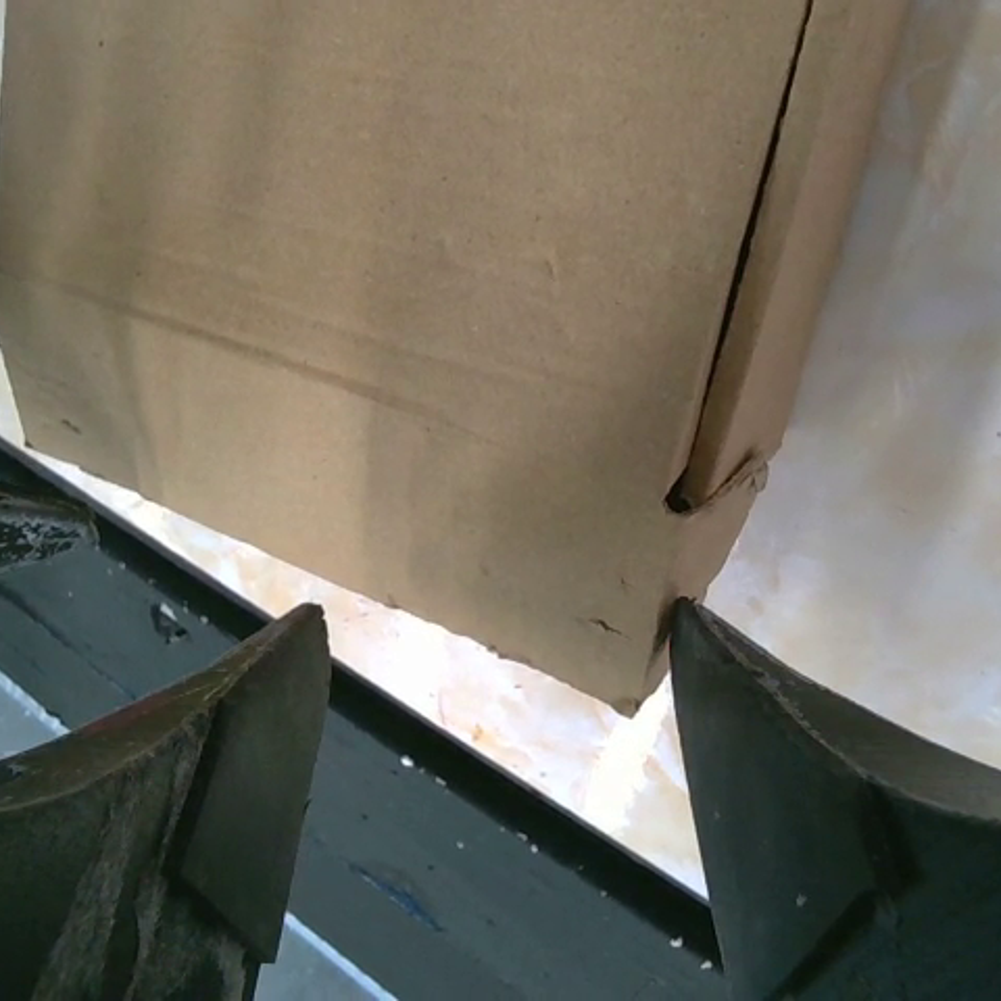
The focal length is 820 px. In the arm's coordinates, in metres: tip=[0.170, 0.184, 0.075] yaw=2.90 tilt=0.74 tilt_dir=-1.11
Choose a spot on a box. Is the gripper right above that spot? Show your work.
Box: pixel (430, 293)
Where the gripper would land: (520, 603)
Gap right in the picture ≈ -0.017 m
Gap up in the picture ≈ 0.056 m
Picture right, in the arm's axes = (cos(yaw), sin(yaw)) = (cos(2.90), sin(2.90)) = (-0.971, 0.239)
Picture up, in the arm's axes = (-sin(yaw), cos(yaw)) = (-0.239, -0.971)
Move = gap right × picture right + gap up × picture up = -0.017 × (-0.971, 0.239) + 0.056 × (-0.239, -0.971) = (0.003, -0.058) m
Target = tip + move = (0.170, 0.184) + (0.003, -0.058) = (0.173, 0.126) m
Distance to move = √(0.003² + (-0.058)²) = 0.058 m
Lined up (within 0.02 m)? 0.058 ≥ 0.02, so no
